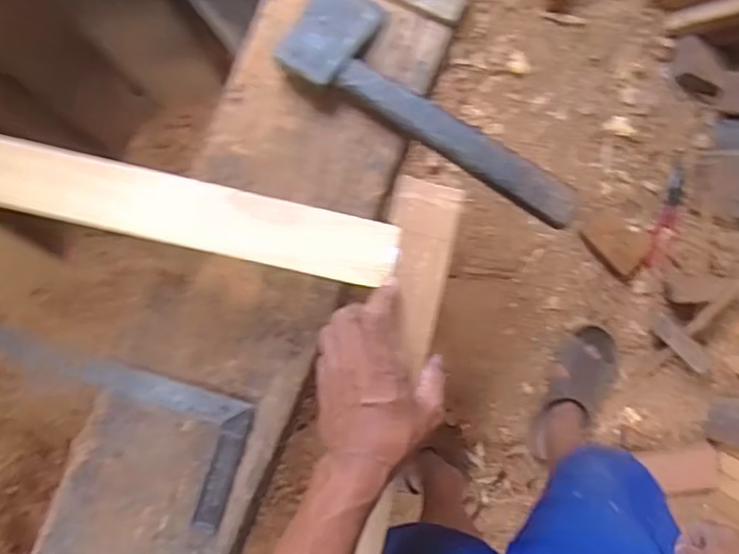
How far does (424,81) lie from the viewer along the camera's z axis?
657 mm

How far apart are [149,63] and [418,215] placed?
67.4 centimetres

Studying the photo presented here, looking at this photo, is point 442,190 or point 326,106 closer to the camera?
point 442,190

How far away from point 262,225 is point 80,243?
0.653m

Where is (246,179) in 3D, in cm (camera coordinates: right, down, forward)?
(-12.1, -9.8, 67.5)

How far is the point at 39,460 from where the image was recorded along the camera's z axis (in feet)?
3.460

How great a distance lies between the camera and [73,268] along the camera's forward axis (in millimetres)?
1105

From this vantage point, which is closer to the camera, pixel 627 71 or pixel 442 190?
pixel 442 190

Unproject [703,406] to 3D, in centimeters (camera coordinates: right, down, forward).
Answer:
(64.4, 25.1, 118.0)

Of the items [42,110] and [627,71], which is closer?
[42,110]

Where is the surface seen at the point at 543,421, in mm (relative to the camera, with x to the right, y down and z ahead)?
(320, 266, 1159)

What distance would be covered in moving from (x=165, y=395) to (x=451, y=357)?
670 mm

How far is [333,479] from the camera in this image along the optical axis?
0.477 meters

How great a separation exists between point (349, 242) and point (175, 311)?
22.6 cm

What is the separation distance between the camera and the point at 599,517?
65.9 cm

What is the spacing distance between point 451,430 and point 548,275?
35.3 centimetres

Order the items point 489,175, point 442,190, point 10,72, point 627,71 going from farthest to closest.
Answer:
point 627,71, point 10,72, point 489,175, point 442,190

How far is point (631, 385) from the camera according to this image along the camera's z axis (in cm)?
119.2

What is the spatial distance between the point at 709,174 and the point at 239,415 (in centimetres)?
94.5

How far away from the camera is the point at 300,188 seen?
2.191ft

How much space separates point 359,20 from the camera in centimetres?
64.9

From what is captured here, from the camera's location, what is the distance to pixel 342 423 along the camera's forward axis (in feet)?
1.659

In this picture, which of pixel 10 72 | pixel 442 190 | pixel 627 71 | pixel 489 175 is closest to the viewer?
pixel 442 190
